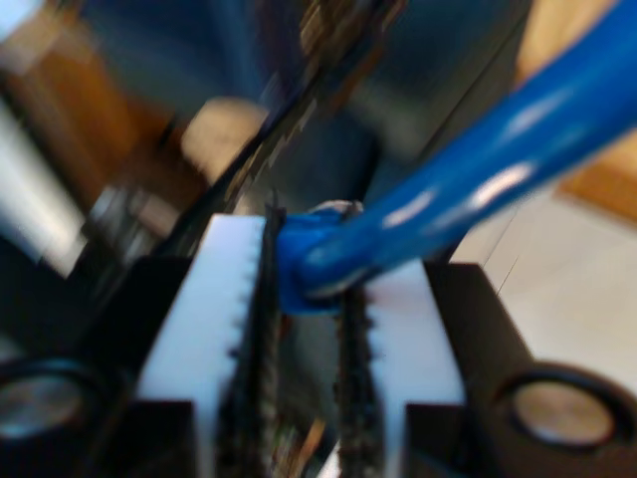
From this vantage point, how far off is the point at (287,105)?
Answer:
The depth is 19.6 in.
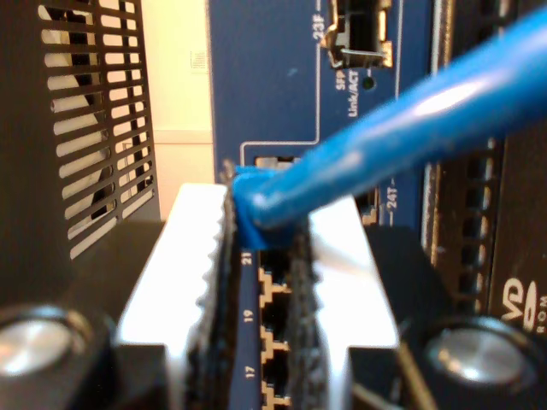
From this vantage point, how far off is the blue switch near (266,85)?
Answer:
The depth is 4.4 in.
